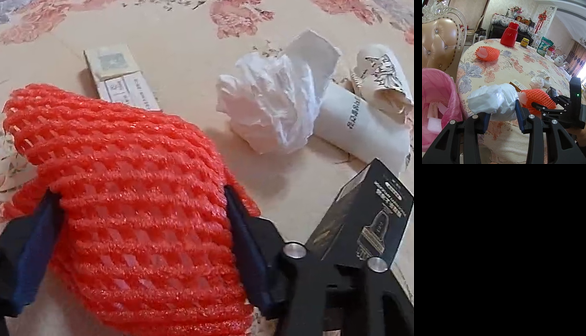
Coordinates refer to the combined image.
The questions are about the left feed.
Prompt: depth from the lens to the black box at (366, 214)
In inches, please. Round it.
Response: Looks like 5 in.

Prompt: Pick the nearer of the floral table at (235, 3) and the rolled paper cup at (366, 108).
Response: Pretty sure it's the rolled paper cup.

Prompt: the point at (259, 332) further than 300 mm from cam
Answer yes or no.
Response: No

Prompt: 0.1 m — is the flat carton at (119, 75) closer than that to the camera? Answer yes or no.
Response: No

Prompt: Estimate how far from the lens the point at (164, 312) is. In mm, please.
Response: The camera is 87 mm from the point at (164, 312).

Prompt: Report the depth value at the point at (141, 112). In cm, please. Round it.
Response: The camera is 11 cm from the point at (141, 112).

